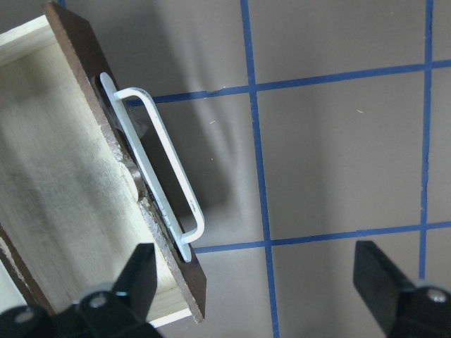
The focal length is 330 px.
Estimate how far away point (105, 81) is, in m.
0.299
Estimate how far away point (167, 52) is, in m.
0.444
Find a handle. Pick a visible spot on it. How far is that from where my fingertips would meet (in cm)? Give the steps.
Where the fingertips would meet: at (254, 247), depth ≈ 15.9 cm
Handle: at (182, 239), depth ≈ 33.8 cm
Forward = object depth − fingertip depth = 33.8 − 15.9 = 17.9 cm
Right of the fingertips ≈ -6.2 cm
Down from the fingertips ≈ 3.5 cm
Distance = √(forward² + right² + down²) = √(17.9² + (-6.2)² + 3.5²) = 19.3 cm
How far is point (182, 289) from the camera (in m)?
0.324
